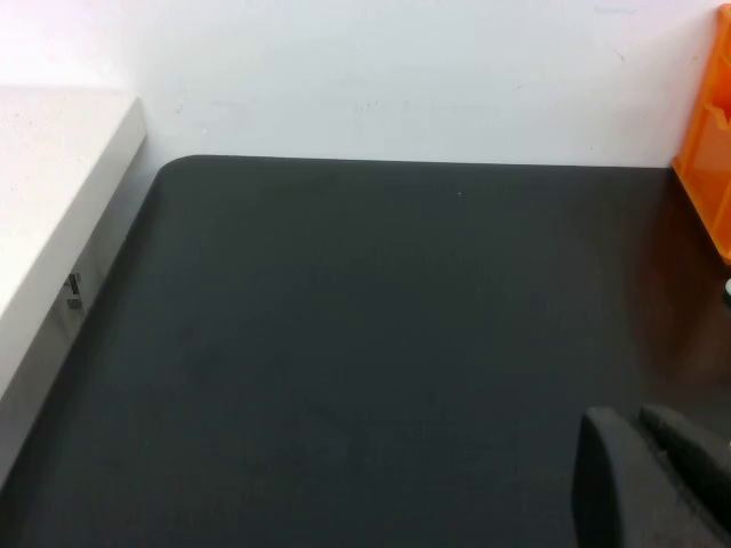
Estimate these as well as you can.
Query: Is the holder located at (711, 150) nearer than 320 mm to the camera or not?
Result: no
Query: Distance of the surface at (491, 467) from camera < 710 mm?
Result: yes
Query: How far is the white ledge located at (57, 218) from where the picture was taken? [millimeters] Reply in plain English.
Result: About 408 mm from the camera.
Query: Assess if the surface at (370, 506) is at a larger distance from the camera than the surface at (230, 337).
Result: no
